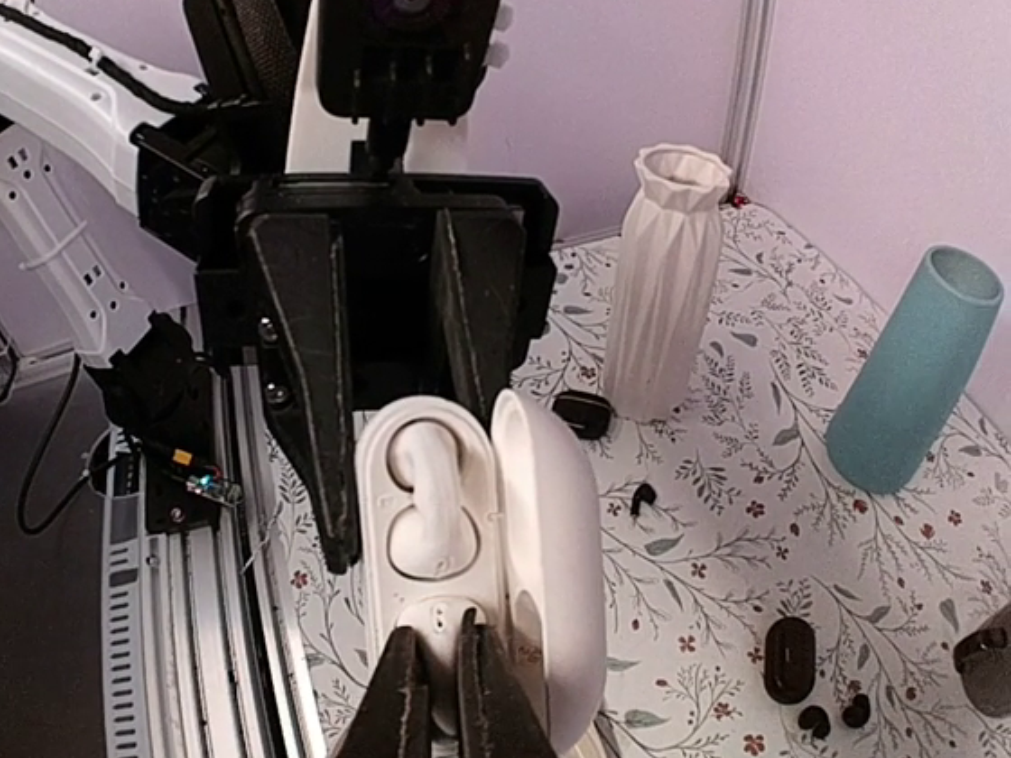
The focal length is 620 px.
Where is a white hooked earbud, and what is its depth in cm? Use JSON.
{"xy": [430, 535], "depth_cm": 9.5}
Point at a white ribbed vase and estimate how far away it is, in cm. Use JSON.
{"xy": [672, 228], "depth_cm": 40.1}
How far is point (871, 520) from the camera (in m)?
0.425
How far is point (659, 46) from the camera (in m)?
0.664
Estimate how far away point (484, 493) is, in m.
0.101
